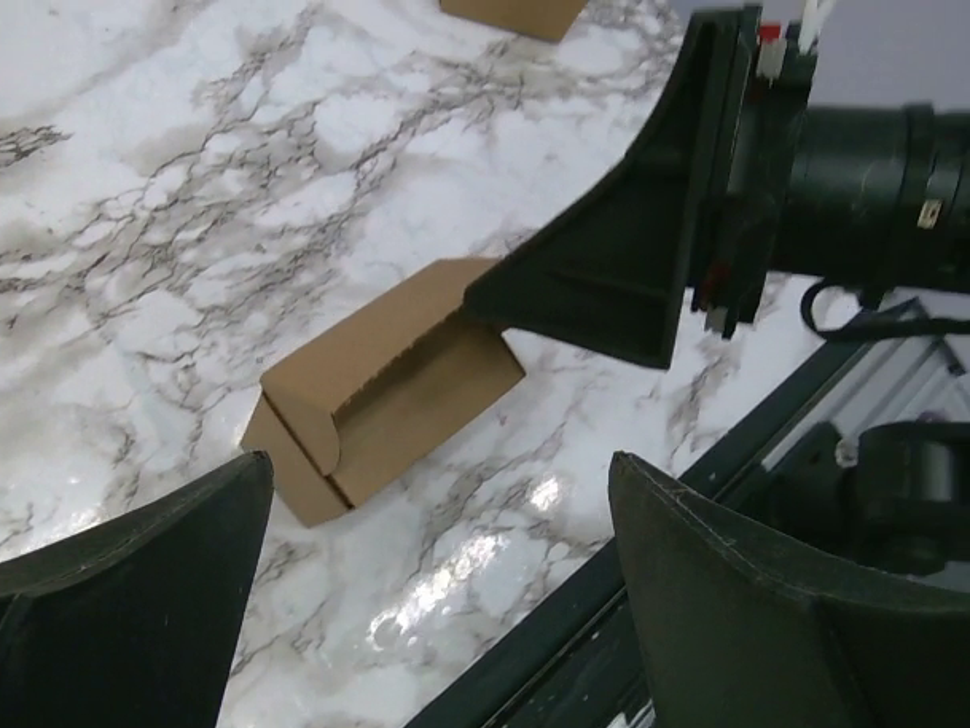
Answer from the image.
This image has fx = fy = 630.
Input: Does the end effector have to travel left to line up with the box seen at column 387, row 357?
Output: Yep.
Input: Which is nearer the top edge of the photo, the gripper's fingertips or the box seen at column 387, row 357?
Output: The box seen at column 387, row 357.
